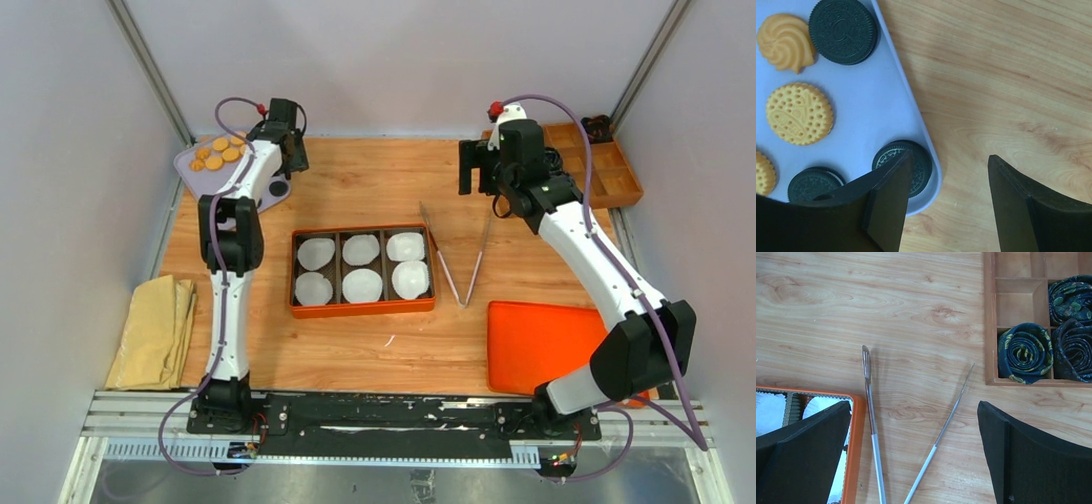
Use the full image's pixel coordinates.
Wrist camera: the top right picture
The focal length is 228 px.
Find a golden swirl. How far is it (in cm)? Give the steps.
Pixel: (786, 42)
Opposite edges: (761, 52), (809, 35)
Size in the image = sqrt((809 - 761)^2 + (52 - 35)^2) = 51 px
Real size ≈ 3.8 cm
Distance = focal length * real size / size in the image = 228 * 3.8 / 51 = 17.0 cm
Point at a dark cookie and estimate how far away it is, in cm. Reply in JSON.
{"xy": [920, 165], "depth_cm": 17.7}
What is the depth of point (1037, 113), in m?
0.180
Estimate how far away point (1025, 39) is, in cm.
16.9
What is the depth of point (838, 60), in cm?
16.2
